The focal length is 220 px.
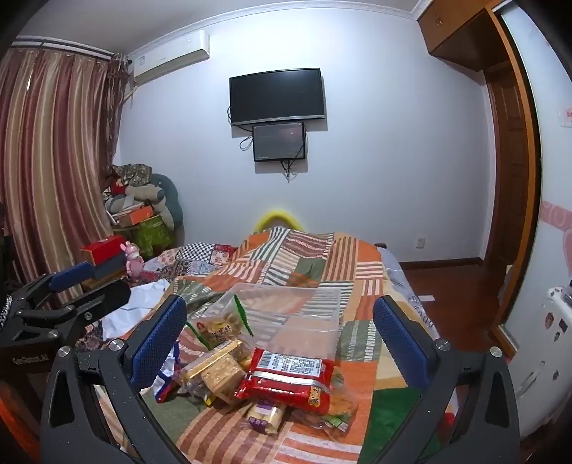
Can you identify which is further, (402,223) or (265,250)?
(402,223)

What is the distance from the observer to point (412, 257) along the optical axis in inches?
69.25

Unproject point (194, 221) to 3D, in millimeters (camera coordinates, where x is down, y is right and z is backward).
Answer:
(-148, -781, -1938)

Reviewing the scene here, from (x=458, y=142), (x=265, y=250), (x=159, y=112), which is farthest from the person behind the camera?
(x=159, y=112)

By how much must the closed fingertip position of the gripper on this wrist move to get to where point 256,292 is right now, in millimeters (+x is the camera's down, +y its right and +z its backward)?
(97, -56, -387)

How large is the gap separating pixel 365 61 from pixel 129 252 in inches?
86.02

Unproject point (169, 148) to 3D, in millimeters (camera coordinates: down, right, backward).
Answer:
(-827, -1023, -1758)

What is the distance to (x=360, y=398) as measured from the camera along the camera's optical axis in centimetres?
25.1

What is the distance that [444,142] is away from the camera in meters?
1.381

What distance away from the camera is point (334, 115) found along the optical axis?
1.491 m

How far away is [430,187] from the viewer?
5.032ft

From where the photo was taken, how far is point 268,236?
103.0 centimetres

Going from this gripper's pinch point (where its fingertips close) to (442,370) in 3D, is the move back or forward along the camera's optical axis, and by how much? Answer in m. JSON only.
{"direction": "back", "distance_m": 0.080}

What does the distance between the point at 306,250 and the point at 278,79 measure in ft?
4.445

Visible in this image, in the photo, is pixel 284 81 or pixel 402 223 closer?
pixel 284 81

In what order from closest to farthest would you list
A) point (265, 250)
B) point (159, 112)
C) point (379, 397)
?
point (379, 397) → point (265, 250) → point (159, 112)

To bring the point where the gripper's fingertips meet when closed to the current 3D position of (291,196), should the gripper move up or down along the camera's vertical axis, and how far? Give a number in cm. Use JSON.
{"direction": "up", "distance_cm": 36.2}

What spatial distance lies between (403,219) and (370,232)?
319 millimetres

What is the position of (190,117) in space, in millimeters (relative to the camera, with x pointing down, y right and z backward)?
(-1065, -790, -1642)

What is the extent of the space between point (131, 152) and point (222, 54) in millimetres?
1346

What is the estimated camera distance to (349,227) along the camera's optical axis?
5.785 ft

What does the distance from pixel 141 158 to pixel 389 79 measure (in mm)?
2409

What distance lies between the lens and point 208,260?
122.5 centimetres

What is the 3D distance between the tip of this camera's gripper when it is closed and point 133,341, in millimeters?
86

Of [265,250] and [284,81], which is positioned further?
[284,81]

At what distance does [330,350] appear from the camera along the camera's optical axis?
34.1 cm

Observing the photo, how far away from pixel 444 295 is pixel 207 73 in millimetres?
2735
